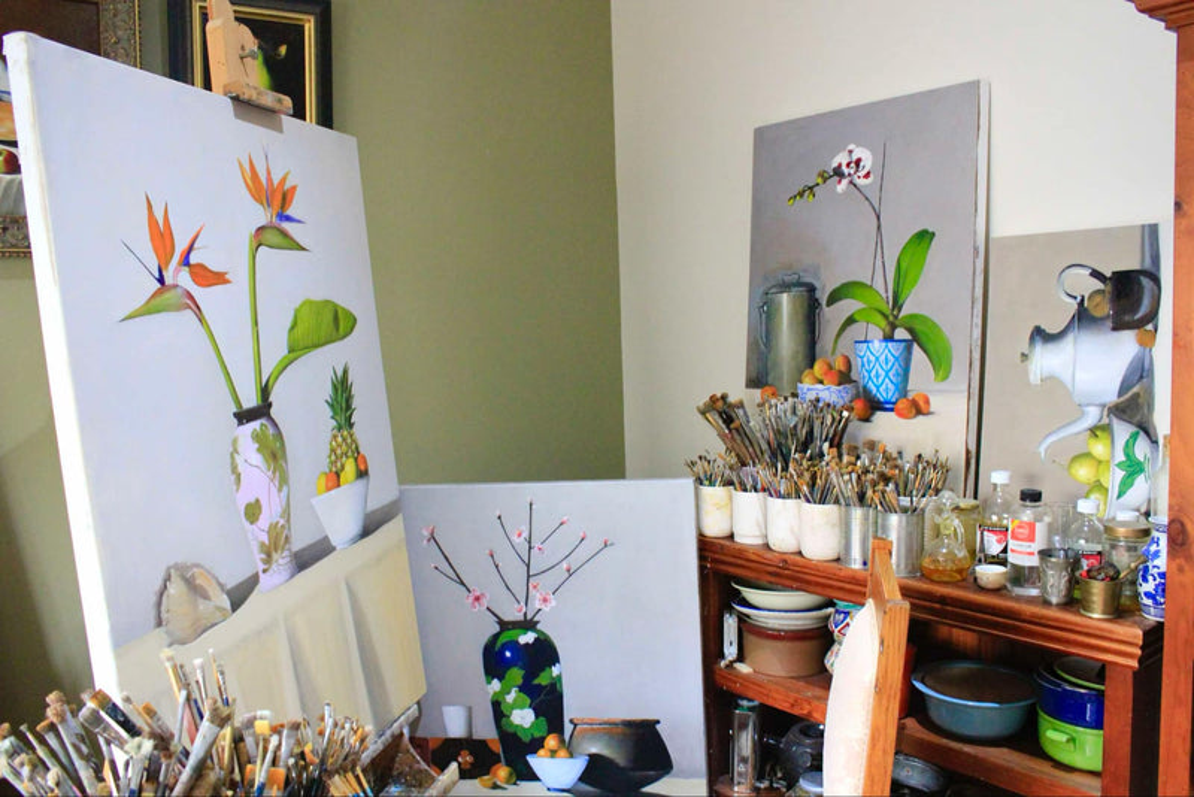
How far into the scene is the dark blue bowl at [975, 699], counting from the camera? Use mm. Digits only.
2341
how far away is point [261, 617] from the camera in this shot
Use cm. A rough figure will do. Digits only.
209
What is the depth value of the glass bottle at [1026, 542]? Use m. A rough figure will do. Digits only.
2.28
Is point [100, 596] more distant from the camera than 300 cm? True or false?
False
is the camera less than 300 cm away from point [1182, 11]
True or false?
True
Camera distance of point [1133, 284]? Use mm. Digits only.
2367
